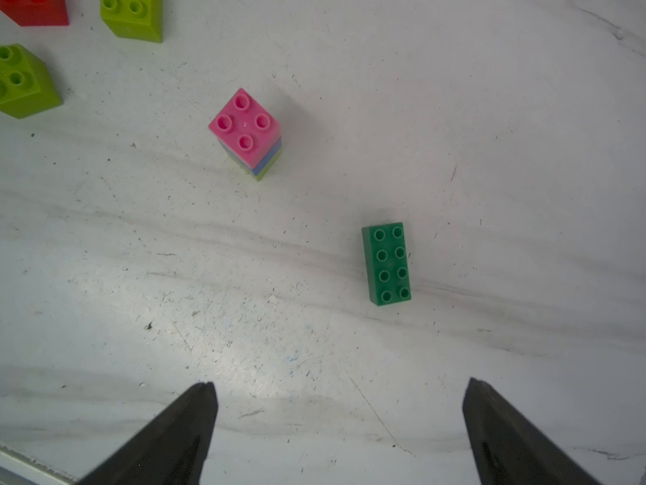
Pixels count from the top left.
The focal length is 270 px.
Given the wrist camera frame, should the end effector be moved up or down to point directly at the small lime brick seen at x=133, y=17?
Answer: up
How far forward is the small lime brick seen at x=133, y=17, measured from the fingertips along where the gripper points, in centimetres? Digits only.
Answer: 17
How far do I need to slide sideways to line up with the small lime brick seen at x=133, y=17, in centimetres? Digits only. Positive means right.
Answer: -15
